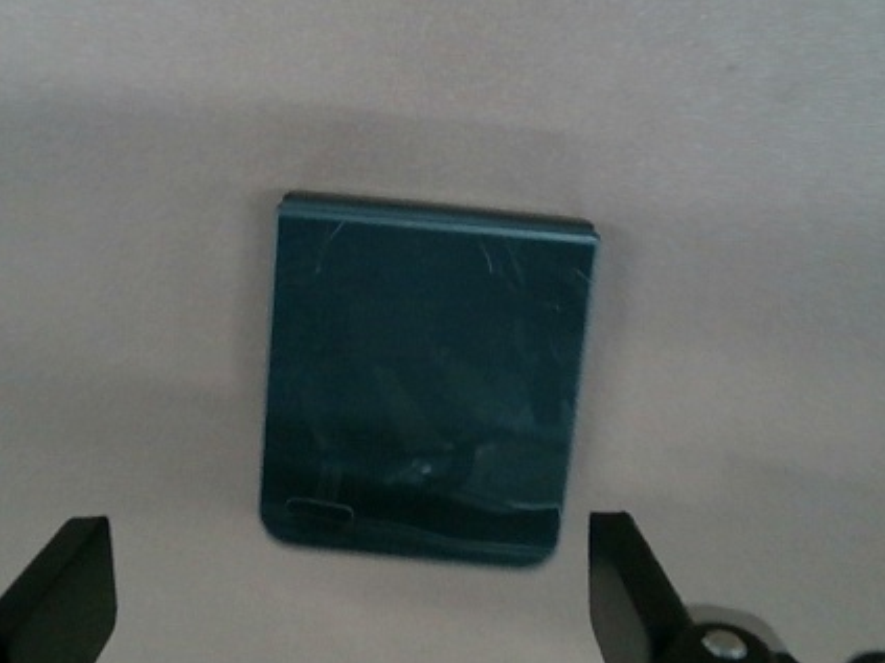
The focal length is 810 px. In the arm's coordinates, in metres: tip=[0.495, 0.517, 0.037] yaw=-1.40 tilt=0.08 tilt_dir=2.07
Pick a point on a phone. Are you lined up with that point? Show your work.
Phone: at (429, 379)
Going straight down, the gripper lands at: (363, 483)
Error right in the image ≈ 0.015 m
Error up in the image ≈ 0.025 m
Image right, in the arm's axes = (cos(yaw), sin(yaw)) = (cos(-1.40), sin(-1.40)) = (0.170, -0.985)
Image up, in the arm's axes = (-sin(yaw), cos(yaw)) = (0.985, 0.170)
Move = error right * image right + error up * image up = 0.015 * (0.170, -0.985) + 0.025 * (0.985, 0.170) = (0.027, -0.011) m
New position = tip + move = (0.495, 0.517) + (0.027, -0.011) = (0.522, 0.506) m
Length of the move = sqrt(0.027^2 + (-0.011)^2) = 0.029 m
Lined up (within 0.02 m)? 0.029 >= 0.02, so no
